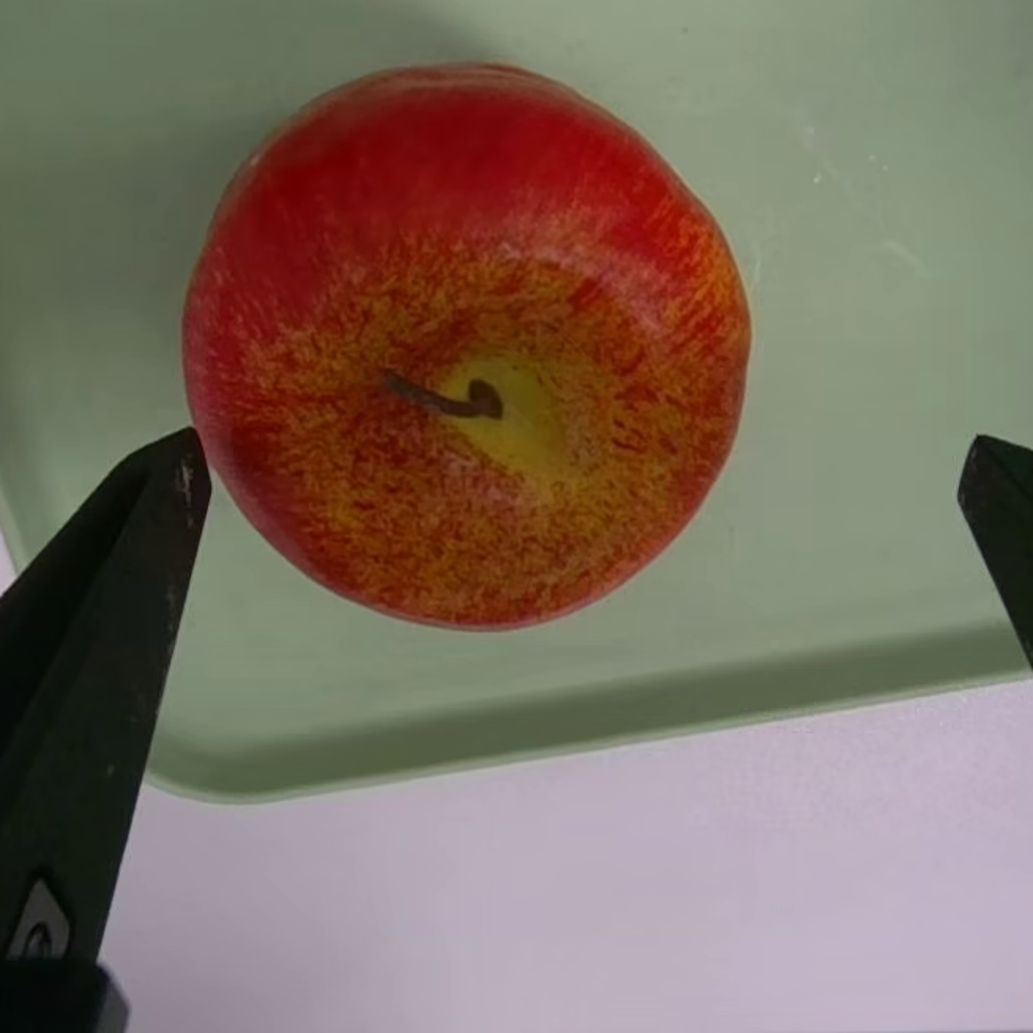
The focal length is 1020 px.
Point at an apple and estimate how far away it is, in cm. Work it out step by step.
Position in the image: (466, 322)
Opposite edges: (261, 145), (662, 546)
Span in pixels = √((662 − 261)² + (546 − 145)²) = 567 px
True span ≈ 7.3 cm
Depth = focal length × true span / span in pixels = 1020 × 7.3 / 567 = 13.1 cm
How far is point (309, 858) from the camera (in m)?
0.234
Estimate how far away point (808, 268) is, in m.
0.192
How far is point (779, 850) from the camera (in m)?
0.246
